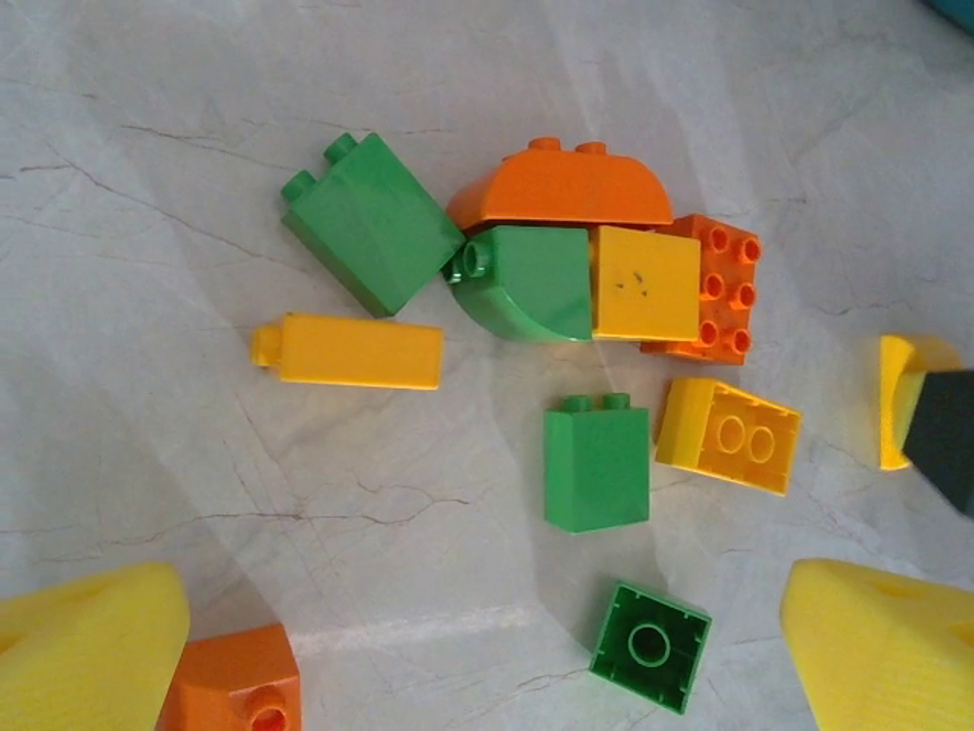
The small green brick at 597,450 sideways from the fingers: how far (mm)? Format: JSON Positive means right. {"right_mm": 37}
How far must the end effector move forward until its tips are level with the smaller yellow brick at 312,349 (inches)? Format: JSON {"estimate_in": 2.2}
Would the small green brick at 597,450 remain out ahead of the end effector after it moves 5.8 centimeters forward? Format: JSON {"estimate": true}
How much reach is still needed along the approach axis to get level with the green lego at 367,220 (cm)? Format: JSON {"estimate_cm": 8.9}
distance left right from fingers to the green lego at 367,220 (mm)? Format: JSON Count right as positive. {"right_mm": -29}
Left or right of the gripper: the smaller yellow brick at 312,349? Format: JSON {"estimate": "left"}
